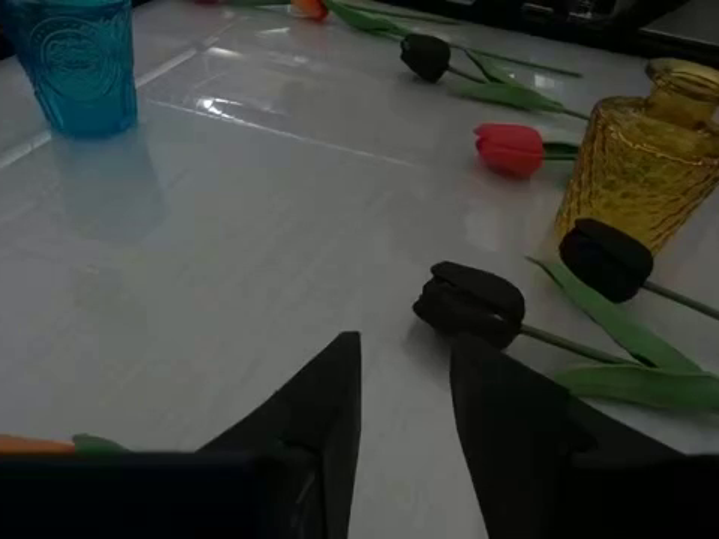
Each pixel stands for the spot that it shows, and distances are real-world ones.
Straight-line distance, the point at 259,264 to the point at 241,274: 0.5 inches.
Between the point at 542,220 and the point at 36,390, the one more in the foreground is the point at 36,390.
From the look of it, the point at 241,274 is 9.4 inches from the camera.
The point at 187,369 appears at a camera distance of 7.7 inches.
